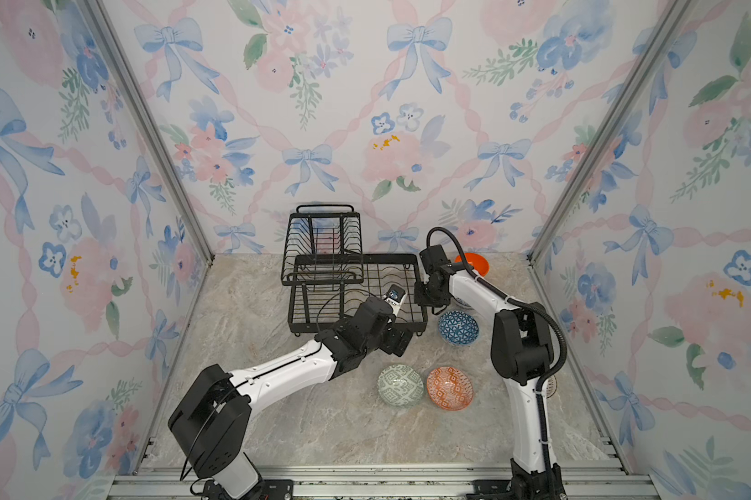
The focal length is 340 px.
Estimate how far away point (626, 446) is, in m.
0.85
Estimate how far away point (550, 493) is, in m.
0.65
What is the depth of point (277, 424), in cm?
86.4
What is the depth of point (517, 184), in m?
1.04
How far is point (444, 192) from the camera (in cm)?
106.3
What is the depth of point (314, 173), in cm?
101.5
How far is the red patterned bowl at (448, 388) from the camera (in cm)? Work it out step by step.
Actual size ~ 10.8 cm
Edge pixels: (433, 403), (463, 373)
Size in the image = sqrt((463 - 433)**2 + (403 - 373)**2) = 42 px
Distance from the camera = focal length * actual size / size in the image = 340 * 10.8 / 42 = 87.4 cm
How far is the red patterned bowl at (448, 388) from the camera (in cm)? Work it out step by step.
Actual size ~ 12.1 cm
Edge pixels: (431, 370), (466, 405)
Size in the image = sqrt((466 - 431)**2 + (405 - 370)**2) = 49 px
Distance from the camera = focal length * actual size / size in the image = 340 * 12.1 / 49 = 84.0 cm
